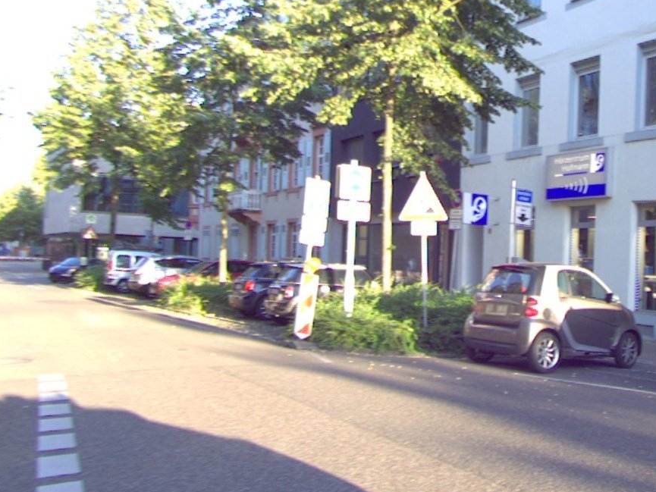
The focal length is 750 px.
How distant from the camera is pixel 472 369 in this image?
33.2 ft

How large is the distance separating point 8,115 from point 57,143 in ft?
46.1

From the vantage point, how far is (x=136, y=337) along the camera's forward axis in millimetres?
13876

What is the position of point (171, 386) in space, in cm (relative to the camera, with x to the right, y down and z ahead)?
(-166, 147, 854)

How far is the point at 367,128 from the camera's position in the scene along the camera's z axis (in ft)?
88.4

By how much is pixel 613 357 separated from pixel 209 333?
24.9ft

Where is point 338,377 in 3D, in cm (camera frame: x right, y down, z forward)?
(15, 153, 918)

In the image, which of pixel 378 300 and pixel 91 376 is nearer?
pixel 91 376

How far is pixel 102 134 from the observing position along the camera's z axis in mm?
35598

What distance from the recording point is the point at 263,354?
11577 mm

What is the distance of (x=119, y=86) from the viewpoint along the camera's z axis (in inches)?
1393

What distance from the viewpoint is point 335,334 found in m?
13.2

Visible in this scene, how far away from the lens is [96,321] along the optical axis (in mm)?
17340

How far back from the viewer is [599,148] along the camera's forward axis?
54.5ft

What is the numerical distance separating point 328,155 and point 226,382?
2223 cm

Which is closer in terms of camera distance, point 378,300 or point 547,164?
point 378,300

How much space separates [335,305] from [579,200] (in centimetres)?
684

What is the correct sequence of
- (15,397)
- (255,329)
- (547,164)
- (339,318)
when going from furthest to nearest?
(547,164), (255,329), (339,318), (15,397)

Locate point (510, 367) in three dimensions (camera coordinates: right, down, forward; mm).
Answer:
(2607, 1672, 10493)

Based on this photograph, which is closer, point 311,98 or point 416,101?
point 416,101

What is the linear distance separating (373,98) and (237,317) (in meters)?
6.54

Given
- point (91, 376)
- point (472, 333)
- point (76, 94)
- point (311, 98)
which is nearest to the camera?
point (91, 376)

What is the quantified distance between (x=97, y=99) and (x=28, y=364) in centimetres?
2669
